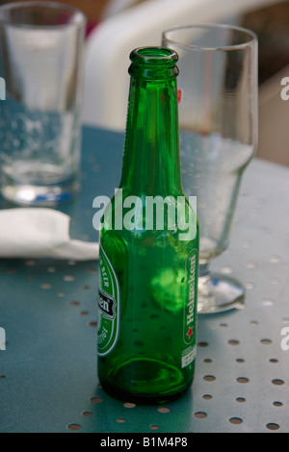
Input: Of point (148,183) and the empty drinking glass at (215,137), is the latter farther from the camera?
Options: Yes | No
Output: Yes
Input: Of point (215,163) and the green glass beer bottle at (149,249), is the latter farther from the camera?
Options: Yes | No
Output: No
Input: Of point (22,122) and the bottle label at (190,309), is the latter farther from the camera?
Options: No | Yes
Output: No
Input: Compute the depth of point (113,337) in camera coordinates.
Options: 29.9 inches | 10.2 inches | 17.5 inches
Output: 29.9 inches
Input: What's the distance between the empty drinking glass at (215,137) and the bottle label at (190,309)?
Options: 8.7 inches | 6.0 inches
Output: 6.0 inches
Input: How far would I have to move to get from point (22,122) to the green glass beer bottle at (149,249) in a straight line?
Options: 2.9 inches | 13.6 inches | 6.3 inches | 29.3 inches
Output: 13.6 inches
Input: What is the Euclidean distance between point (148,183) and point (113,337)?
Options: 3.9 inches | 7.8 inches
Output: 3.9 inches
